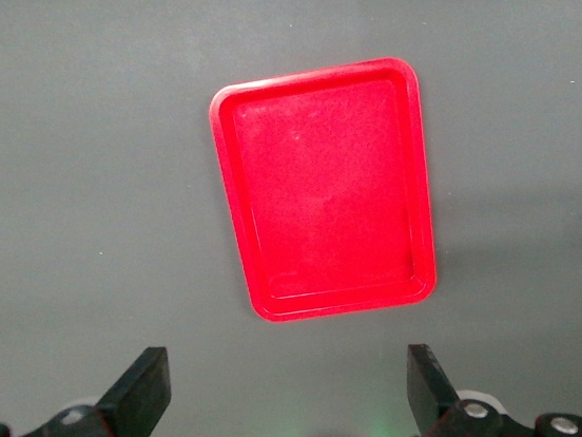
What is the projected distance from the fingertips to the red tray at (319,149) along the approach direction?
~40.2 cm
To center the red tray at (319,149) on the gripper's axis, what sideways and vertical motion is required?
1.6 cm to the right, 12.0 cm up
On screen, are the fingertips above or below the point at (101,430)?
above
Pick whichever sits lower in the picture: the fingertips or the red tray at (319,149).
the fingertips
